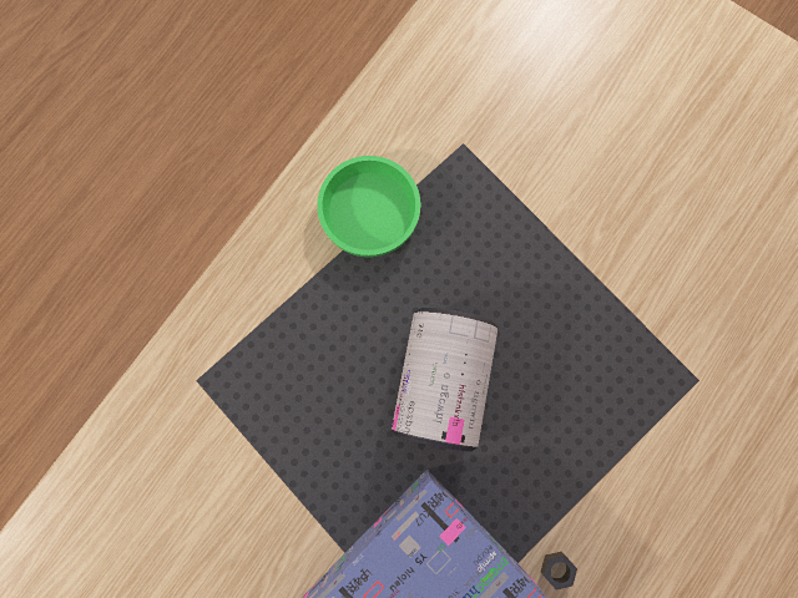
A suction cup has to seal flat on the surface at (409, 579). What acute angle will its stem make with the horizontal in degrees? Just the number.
90
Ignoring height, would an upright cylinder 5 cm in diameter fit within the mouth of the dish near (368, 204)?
Yes
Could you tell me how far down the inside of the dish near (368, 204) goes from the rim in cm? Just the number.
2
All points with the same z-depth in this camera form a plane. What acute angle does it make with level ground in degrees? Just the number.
9
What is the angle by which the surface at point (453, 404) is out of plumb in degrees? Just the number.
78
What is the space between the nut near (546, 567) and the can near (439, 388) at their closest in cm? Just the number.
12
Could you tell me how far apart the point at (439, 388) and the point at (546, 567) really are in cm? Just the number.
19
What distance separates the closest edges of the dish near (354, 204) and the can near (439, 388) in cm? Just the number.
6
